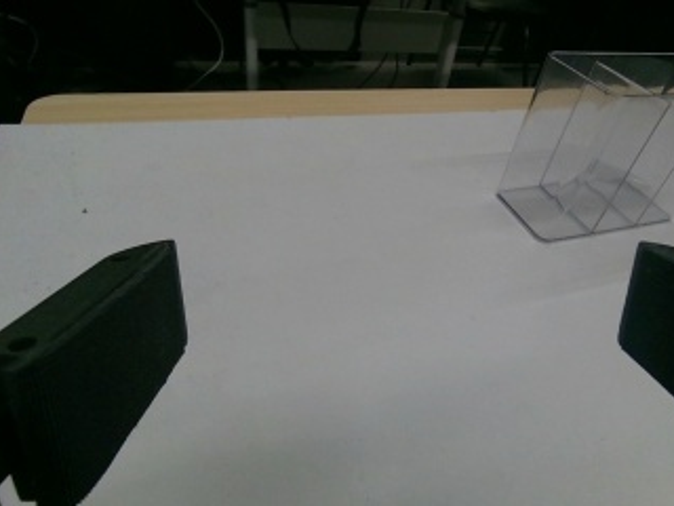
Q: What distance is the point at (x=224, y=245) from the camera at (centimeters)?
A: 26.5 cm.
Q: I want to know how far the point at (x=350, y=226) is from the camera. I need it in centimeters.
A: 28.7 cm.
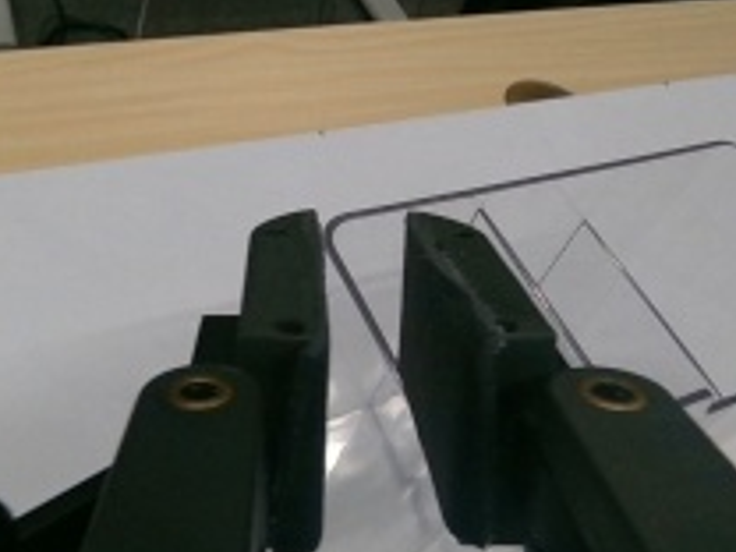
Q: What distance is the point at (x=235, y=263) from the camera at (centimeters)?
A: 27.6 cm.
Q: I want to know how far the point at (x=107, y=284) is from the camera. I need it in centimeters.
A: 25.6 cm.
